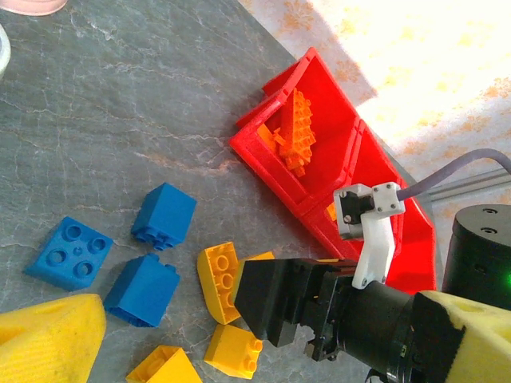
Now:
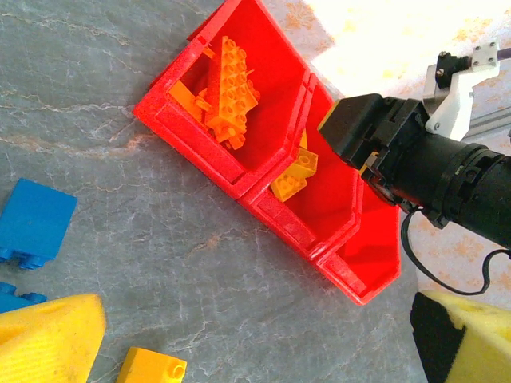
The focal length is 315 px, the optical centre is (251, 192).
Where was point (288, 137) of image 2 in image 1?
[344, 169]
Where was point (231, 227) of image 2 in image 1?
[291, 242]
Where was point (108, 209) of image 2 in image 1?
[206, 214]
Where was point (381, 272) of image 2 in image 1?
hidden
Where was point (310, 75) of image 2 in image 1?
[360, 121]
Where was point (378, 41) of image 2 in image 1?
[415, 94]
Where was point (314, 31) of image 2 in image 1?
[358, 84]
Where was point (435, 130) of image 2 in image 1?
moved
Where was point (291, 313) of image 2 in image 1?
hidden
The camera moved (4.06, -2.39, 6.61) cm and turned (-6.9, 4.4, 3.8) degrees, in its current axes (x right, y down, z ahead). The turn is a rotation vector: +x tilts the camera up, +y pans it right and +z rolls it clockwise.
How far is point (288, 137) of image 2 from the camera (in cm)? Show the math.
In image 1: (344, 169)
Lens distortion: small
Corrected for the turn = (344, 169) rotated by (6.9, -4.4, -3.8) degrees = (317, 126)
Disparity in x = 317 - 288 = 29 px
Pixels from centre = 317 - 251 = 66 px
Depth = (focal length · move right - pixels from centre · move ahead) / disparity = (315 · 4.06 - 66 · 6.61) / 29 = (1278.9 - 436.26) / 29 = 842.64 / 29 = 29.1 cm
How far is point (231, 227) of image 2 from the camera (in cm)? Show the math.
In image 1: (291, 242)
Lens distortion: small
Corrected for the turn = (291, 242) rotated by (6.9, -4.4, -3.8) degrees = (268, 202)
Disparity in x = 268 - 231 = 37 px
Pixels from centre = 268 - 251 = 17 px
Depth = (focal length · move right - pixels from centre · move ahead) / disparity = (315 · 4.06 - 17 · 6.61) / 37 = (1278.9 - 112.37) / 37 = 1166.53 / 37 = 31.5 cm
